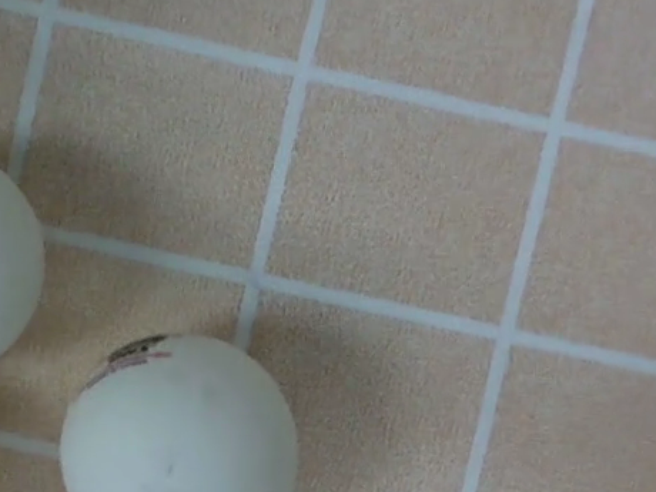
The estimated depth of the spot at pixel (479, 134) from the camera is 25 centimeters.
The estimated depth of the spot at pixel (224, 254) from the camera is 24 centimeters.
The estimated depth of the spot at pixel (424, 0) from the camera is 25 centimeters.
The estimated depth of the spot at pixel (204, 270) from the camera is 24 centimeters.
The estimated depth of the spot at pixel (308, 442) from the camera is 24 centimeters.
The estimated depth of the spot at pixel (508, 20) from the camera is 25 centimeters.
